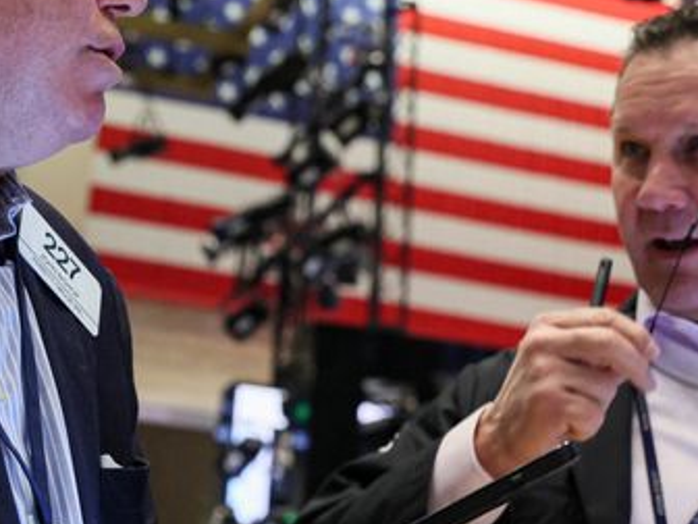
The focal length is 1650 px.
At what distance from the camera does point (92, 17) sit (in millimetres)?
2038

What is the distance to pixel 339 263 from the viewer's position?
35.8 ft

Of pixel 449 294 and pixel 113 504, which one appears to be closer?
pixel 113 504

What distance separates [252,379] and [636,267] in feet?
31.7

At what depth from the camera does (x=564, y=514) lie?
7.85 feet

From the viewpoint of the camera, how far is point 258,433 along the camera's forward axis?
843 cm

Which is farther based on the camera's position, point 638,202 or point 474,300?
point 474,300

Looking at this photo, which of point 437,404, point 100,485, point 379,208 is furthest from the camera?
point 379,208

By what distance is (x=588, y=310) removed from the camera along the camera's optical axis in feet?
6.87

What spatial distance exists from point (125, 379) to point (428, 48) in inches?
388

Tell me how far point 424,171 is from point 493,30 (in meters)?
1.17

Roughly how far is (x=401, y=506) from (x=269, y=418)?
20.6ft

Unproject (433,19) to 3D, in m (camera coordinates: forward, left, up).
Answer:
(11.93, -0.61, 1.76)

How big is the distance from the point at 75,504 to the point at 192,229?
31.8ft

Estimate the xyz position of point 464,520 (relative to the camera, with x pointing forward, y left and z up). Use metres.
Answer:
(1.65, -0.12, -0.26)

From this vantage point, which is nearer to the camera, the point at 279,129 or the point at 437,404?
the point at 437,404

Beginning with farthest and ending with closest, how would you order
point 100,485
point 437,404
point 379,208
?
point 379,208 > point 437,404 > point 100,485

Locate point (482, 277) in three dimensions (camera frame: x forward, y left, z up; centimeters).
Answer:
(1173, -96, -11)

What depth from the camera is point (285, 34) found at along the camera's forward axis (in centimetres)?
1256

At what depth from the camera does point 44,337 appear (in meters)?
2.02

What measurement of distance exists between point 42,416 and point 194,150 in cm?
1002

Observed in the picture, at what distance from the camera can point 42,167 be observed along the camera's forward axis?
11609 millimetres

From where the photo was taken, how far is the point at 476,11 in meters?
12.0
